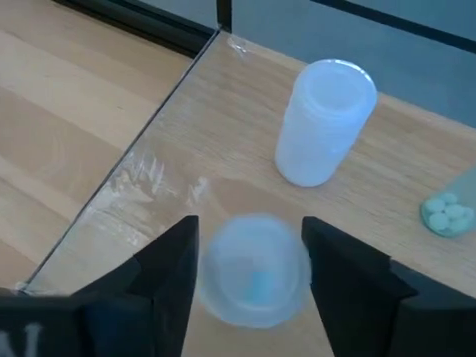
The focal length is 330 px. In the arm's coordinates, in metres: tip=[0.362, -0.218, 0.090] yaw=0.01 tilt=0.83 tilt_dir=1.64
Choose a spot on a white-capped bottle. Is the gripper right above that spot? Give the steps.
White-capped bottle: at (253, 270)
Where the gripper would land: (251, 235)
Offset right in the picture ≈ 0.000 m
Offset up in the picture ≈ -0.015 m
Picture right, in the arm's axes = (cos(yaw), sin(yaw)) = (cos(0.01), sin(0.01)) = (1.000, 0.010)
Picture up, in the arm's axes = (-sin(yaw), cos(yaw)) = (-0.010, 1.000)
Move = offset right × picture right + offset up × picture up = 0.000 × (1.000, 0.010) + (-0.015) × (-0.010, 1.000) = (0.000, -0.015) m
Target = tip + move = (0.362, -0.218) + (0.000, -0.015) = (0.362, -0.233) m
Distance to move = √(0.000² + (-0.015)²) = 0.015 m
Lined up (within 0.02 m)? 0.015 < 0.02, so yes
